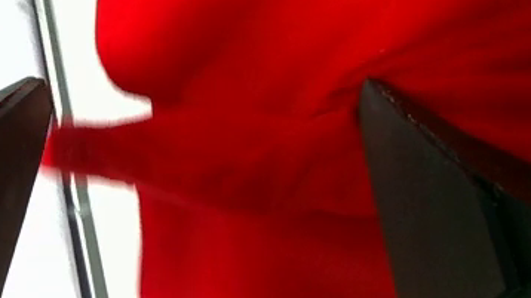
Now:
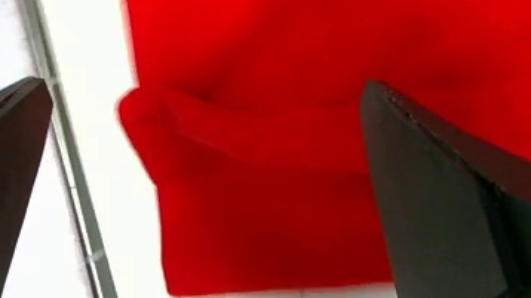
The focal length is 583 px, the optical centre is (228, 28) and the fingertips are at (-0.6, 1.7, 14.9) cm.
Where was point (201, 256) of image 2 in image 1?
[181, 290]
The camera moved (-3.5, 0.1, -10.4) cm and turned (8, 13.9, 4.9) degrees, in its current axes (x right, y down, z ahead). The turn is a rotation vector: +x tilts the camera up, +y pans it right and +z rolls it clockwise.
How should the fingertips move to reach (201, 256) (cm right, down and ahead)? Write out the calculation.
Same point in image 1: (181, 290)
Lens distortion: small
Without the rotation = (181, 290) rotated by (-8, -13.9, -4.9) degrees = (53, 422)
Shift in y = 422 - 256 = 166 px
Pixels from centre = 422 - 28 = 394 px
Depth = (focal length · move down - pixels from centre · move ahead) / shift = (583 · 0.1 - 394 · (-10.4)) / 166 = (58.3 - (-4097.6)) / 166 = 4155.9 / 166 = 25.0 cm
Right of the camera = (x - centre x) · depth / focal length = (201 - 228) · 25.0 / 583 = -1.2 cm
Down from the camera = (y - centre y) · depth / focal length = (256 - 28) · 25.0 / 583 = 9.8 cm
From the fingertips = (right, down, depth) - fingertips = (-1.2, 9.8, 25.0) - (-0.6, 1.7, 14.9) = (-0.6, 8.1, 10.1) cm
Between the fingers? no
